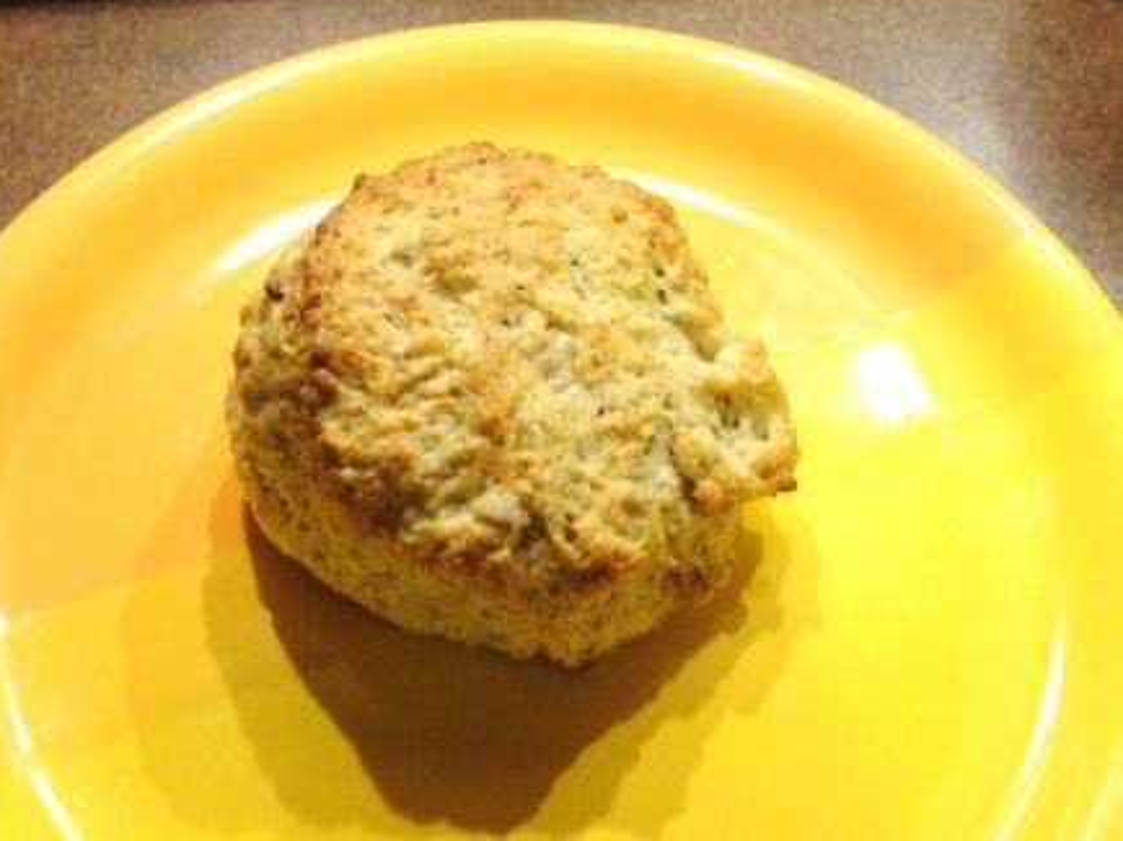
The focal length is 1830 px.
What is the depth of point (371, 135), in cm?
29.9
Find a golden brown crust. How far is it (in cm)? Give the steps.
Position in the image: (503, 399)
Edges: (249, 306), (787, 487)
Span in the image = √((787 − 249)² + (487 − 306)²) = 568 px
Actual span ≈ 7.3 cm
Depth = focal length × actual span / span in the image = 1830 × 7.3 / 568 = 23.5 cm
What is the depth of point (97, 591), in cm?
25.4
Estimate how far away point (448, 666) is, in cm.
24.7
